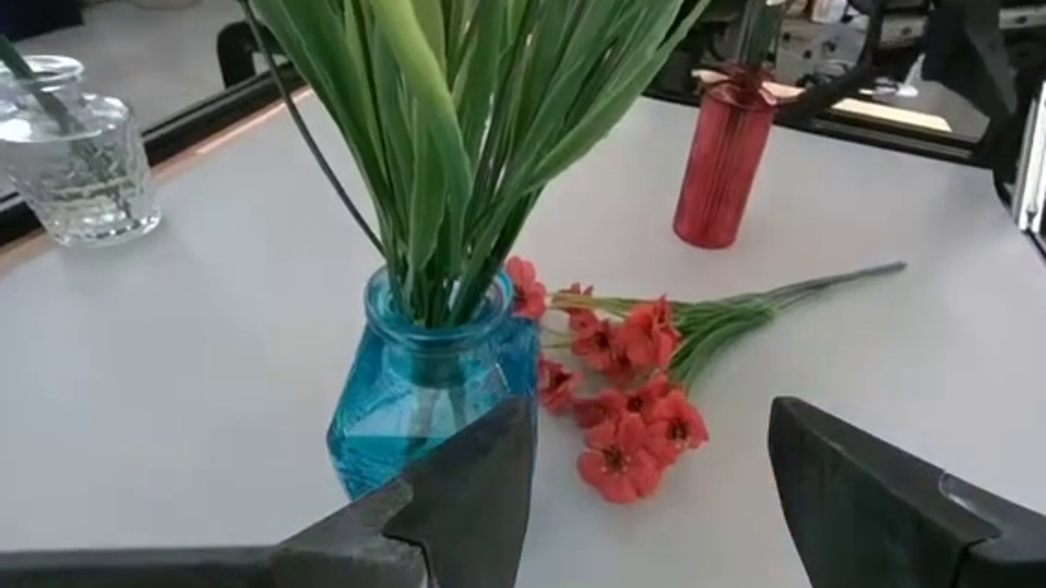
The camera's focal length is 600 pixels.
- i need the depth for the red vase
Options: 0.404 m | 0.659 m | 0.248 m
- 0.404 m
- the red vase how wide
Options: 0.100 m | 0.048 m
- 0.048 m
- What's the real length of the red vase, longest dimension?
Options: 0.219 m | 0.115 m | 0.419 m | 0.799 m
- 0.115 m
